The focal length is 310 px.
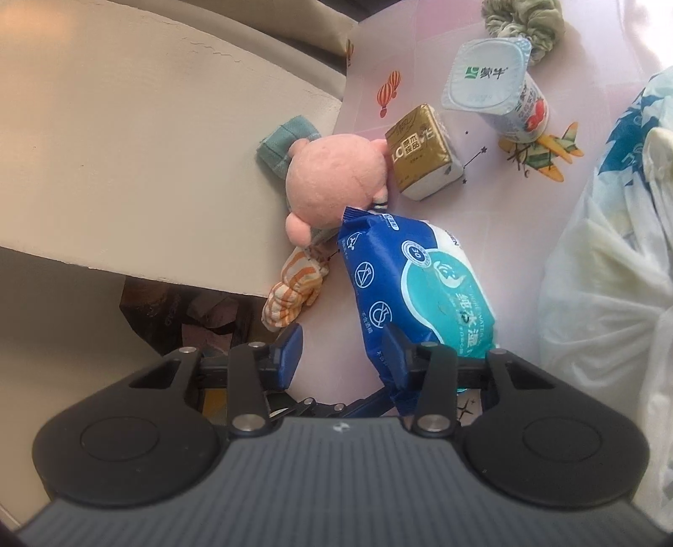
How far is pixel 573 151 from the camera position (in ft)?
0.551

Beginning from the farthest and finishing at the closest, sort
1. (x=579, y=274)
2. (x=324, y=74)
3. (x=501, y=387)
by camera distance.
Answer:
(x=324, y=74)
(x=579, y=274)
(x=501, y=387)

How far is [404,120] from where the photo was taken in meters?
0.268

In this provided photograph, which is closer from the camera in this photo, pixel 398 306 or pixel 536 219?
pixel 398 306

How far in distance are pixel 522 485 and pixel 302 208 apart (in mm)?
267

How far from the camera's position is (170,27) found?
24.2 cm

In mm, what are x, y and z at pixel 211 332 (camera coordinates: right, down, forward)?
(-296, 168, 648)

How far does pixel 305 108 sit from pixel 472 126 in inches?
8.93

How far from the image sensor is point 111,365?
2.108 feet

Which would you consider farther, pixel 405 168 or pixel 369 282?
pixel 405 168

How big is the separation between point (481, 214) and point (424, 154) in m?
0.069

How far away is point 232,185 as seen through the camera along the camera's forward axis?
33.8cm

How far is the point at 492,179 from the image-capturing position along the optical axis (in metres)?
0.221

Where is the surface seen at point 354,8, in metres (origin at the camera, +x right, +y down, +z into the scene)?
(0.020, -0.461, 0.446)

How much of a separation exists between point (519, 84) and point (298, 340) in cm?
18.6

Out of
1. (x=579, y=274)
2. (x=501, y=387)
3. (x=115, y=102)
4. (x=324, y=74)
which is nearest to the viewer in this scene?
(x=501, y=387)

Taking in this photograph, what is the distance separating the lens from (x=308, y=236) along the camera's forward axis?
286 mm

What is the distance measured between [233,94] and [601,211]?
364 mm

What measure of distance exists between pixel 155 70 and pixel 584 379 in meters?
0.429

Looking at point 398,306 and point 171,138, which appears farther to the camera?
point 171,138

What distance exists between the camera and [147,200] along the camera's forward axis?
280 millimetres

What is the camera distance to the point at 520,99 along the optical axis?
0.161 m

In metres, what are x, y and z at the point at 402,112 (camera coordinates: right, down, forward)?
(0.064, -0.156, 0.309)
